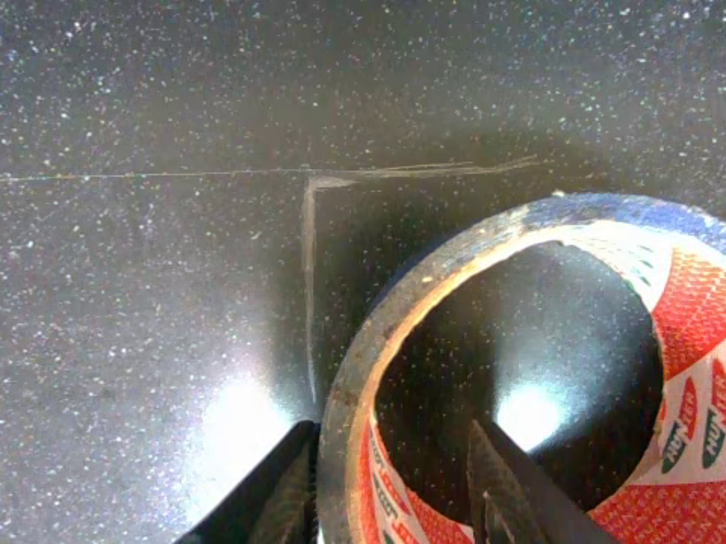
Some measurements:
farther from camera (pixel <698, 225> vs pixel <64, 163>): pixel <64, 163>
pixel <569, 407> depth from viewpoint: 4.9 inches
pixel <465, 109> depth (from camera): 5.0 inches
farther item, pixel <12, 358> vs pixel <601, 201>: pixel <12, 358>
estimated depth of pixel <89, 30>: 5.3 inches
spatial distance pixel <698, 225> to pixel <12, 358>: 6.3 inches
